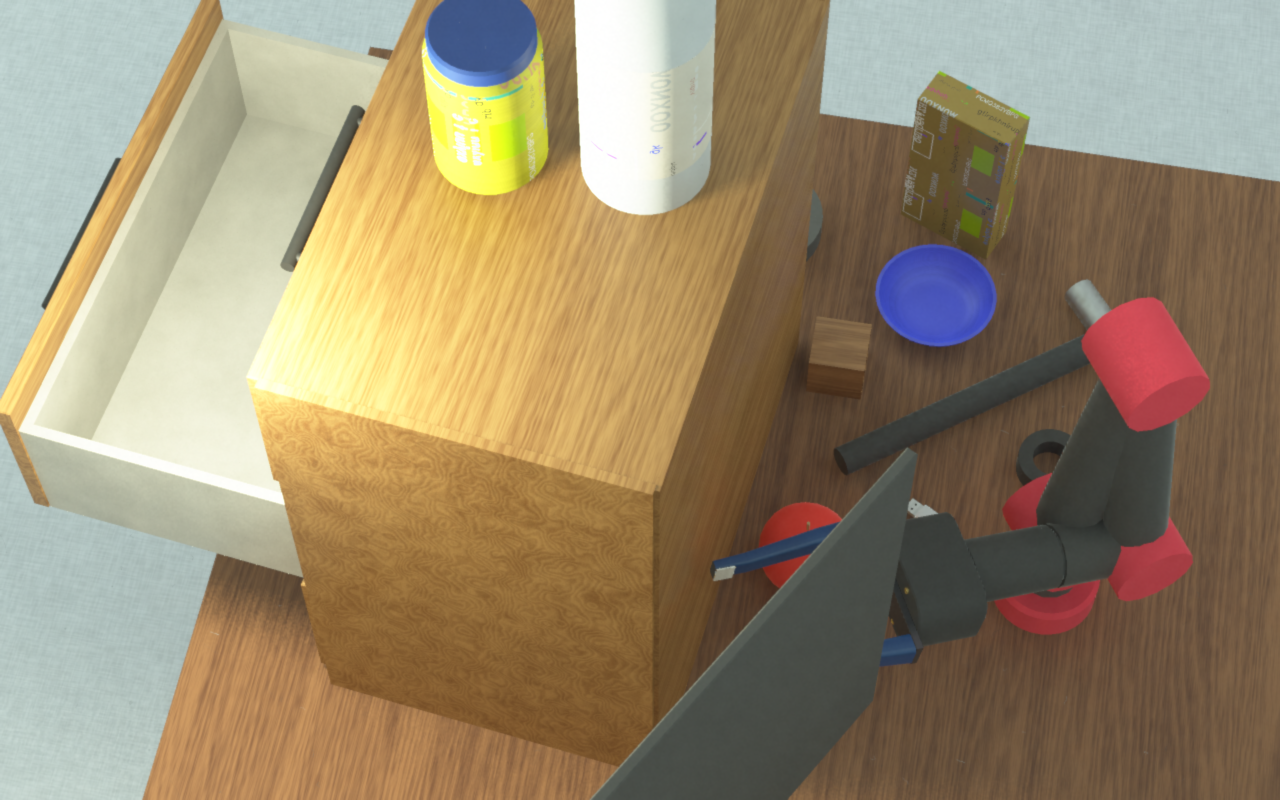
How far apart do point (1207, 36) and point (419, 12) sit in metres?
1.661

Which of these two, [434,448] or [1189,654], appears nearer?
[434,448]

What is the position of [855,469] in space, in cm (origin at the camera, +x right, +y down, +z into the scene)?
(18.0, 5.8, 216.3)

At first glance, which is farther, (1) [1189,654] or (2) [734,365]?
(1) [1189,654]

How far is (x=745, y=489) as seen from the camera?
6.991 feet

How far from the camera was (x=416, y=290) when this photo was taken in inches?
67.60

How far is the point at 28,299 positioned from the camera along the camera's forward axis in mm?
3060

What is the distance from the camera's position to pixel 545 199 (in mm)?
1754

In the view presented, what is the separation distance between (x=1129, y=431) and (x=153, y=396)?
0.750 m

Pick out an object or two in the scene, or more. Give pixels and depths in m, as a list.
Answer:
- bowl (935, 295): 2.262 m
- block (838, 357): 2.180 m

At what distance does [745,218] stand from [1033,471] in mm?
517

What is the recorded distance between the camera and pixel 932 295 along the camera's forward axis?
2.262 meters

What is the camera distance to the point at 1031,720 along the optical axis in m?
2.063

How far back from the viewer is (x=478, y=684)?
6.524ft

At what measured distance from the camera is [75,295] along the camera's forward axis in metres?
1.922

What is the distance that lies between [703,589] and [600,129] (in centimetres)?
47.3

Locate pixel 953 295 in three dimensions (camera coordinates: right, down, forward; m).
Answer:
(0.273, -0.091, 2.262)

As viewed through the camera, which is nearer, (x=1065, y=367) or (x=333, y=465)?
(x=333, y=465)
